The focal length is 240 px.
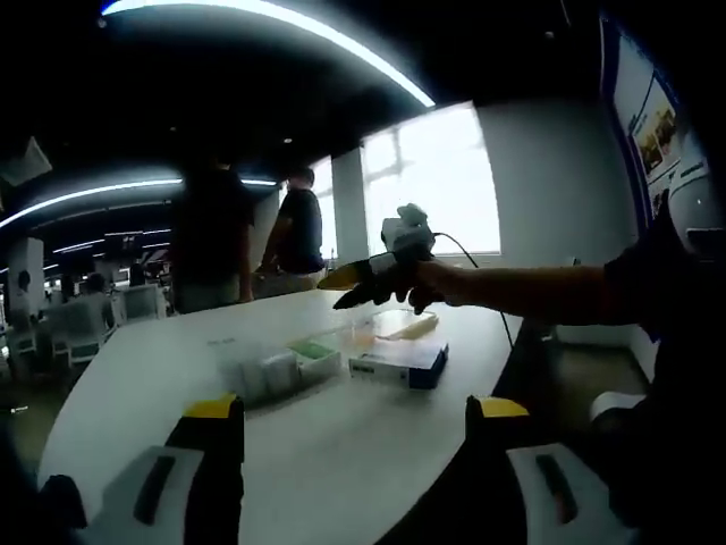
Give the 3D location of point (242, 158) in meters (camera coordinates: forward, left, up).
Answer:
(3.348, 2.029, 2.214)

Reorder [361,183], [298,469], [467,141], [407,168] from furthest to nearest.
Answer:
[361,183], [407,168], [467,141], [298,469]

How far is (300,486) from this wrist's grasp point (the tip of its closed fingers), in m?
0.130

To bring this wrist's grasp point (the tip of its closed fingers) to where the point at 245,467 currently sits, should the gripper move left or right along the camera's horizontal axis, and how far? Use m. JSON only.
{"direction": "left", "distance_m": 0.106}

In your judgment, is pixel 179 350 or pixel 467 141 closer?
pixel 179 350

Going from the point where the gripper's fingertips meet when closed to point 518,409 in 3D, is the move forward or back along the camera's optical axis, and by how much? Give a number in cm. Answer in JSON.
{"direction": "back", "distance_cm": 4.7}

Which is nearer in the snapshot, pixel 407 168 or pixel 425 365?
pixel 425 365

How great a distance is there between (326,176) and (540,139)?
3286 millimetres

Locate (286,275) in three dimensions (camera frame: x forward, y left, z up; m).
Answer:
(1.494, 0.472, 0.075)

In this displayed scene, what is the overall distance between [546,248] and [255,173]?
15.910ft

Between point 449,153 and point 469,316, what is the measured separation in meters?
2.439

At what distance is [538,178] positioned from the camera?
1677mm

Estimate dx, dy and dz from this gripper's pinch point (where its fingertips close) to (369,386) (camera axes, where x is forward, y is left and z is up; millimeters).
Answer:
(197, -16, -91)

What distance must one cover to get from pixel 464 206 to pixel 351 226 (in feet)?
5.719

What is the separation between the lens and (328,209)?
3.852 metres

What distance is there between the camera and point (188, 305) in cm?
103.1

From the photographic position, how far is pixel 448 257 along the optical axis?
8.442 ft

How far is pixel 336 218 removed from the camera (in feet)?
12.254

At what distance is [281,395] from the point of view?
300 mm

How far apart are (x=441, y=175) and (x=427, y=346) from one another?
8.645ft

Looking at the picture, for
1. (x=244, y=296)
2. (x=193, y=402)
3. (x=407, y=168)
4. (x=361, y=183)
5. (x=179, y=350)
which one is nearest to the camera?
(x=193, y=402)

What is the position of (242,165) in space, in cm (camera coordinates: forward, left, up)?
(357.1, 213.4, 220.5)

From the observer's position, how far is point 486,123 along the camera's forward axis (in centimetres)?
189.4

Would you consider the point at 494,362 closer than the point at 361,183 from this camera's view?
Yes

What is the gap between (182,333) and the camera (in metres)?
0.611

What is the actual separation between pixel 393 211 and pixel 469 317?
2649 millimetres

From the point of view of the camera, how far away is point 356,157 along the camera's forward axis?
322.7 cm
